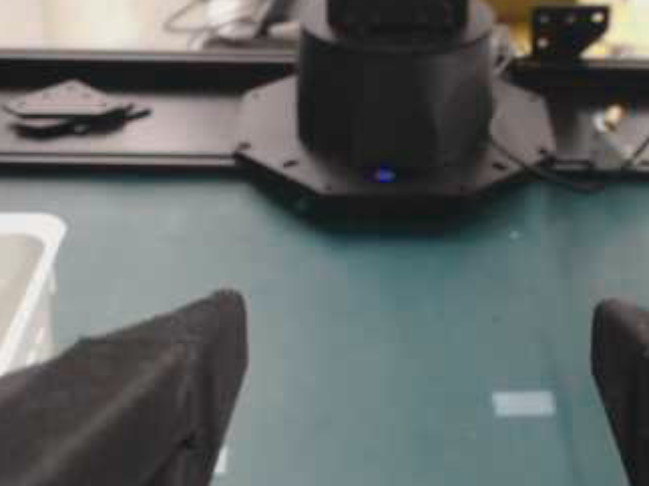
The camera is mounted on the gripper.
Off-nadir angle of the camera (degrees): 59
